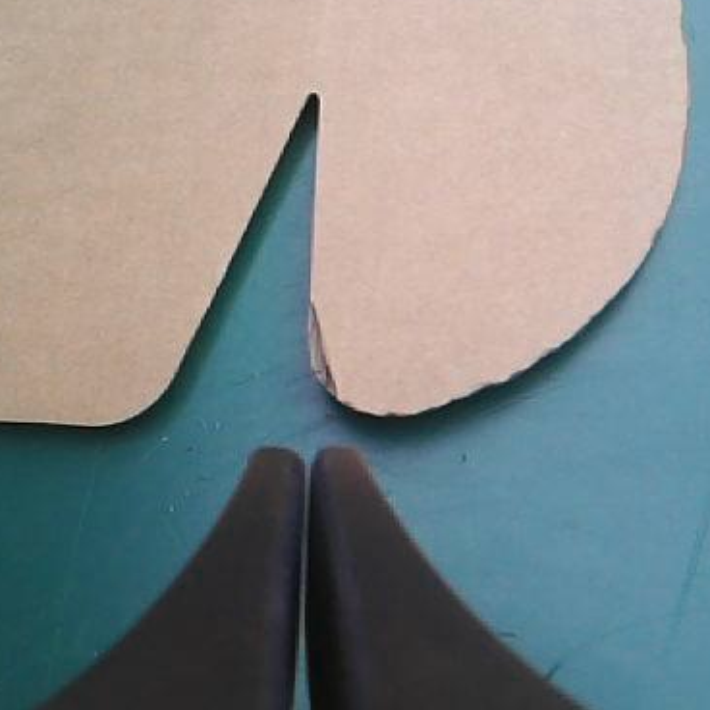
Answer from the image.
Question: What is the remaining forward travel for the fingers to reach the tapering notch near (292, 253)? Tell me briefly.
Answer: 5.1 inches.

